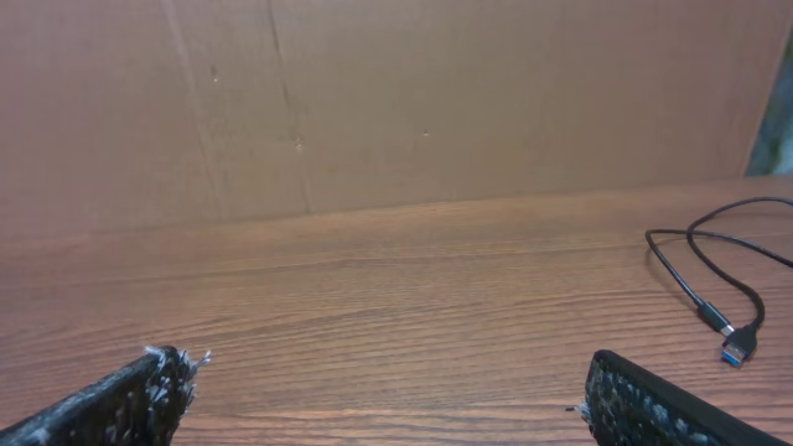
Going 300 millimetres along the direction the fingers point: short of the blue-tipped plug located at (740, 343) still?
no
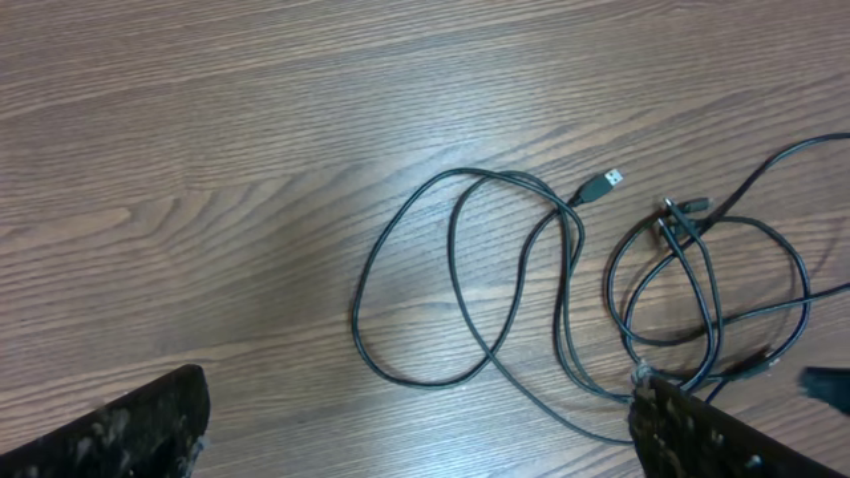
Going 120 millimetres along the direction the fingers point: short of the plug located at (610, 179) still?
yes
